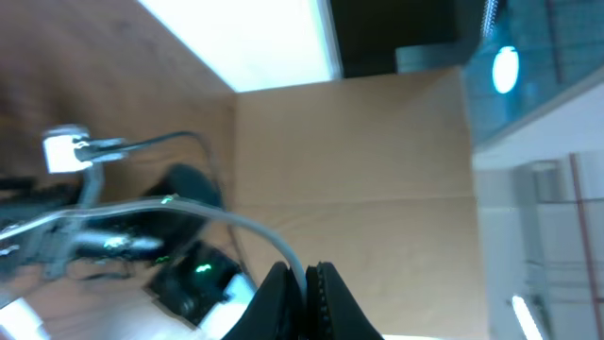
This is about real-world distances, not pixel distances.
What's the length of the vector from pixel 136,55 to pixel 108,286?
About 17.8 inches, straight-line.
If you measured from the camera, would pixel 451,138 or pixel 74,140 be closer?
Pixel 74,140, it seems.
Does pixel 539,76 sit beyond the 50 inches mark from the camera?
yes
Tell me the distance from the viewpoint to pixel 582,271.
Estimated at 93.9 inches.
